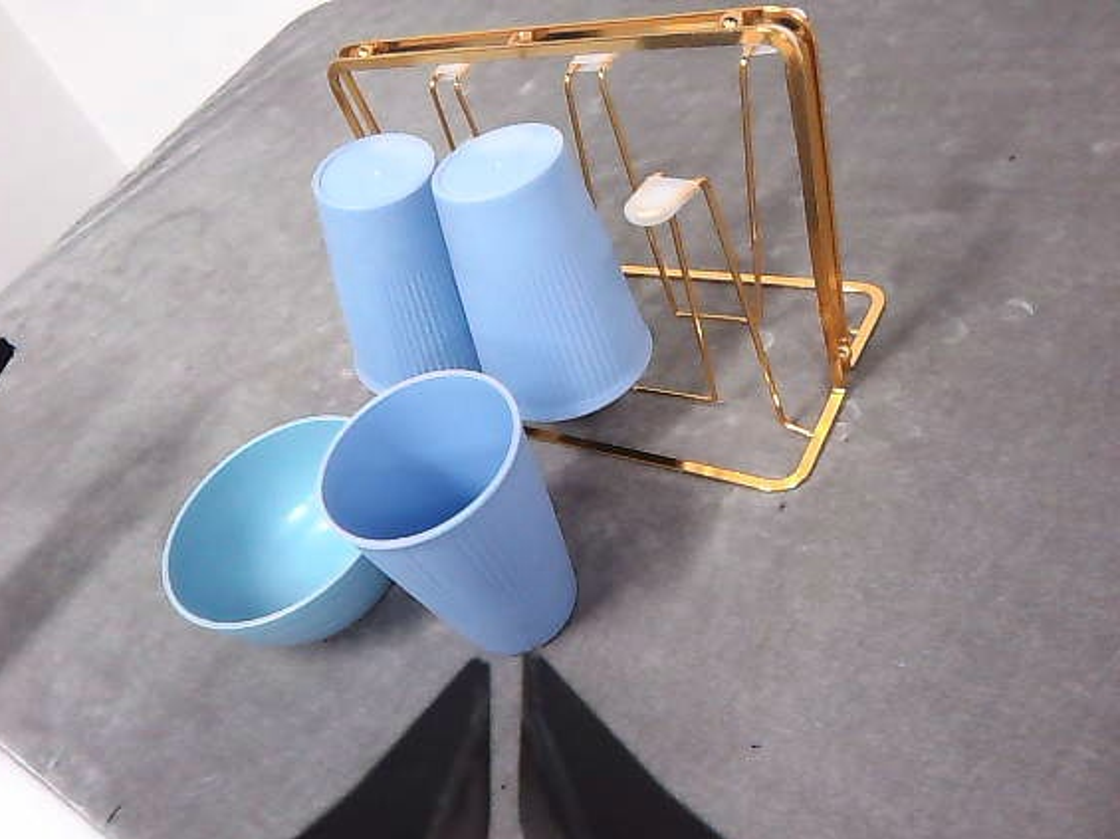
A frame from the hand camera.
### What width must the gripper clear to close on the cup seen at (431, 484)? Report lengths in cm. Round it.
About 7cm.

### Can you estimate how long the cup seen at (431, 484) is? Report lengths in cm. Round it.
About 12cm.

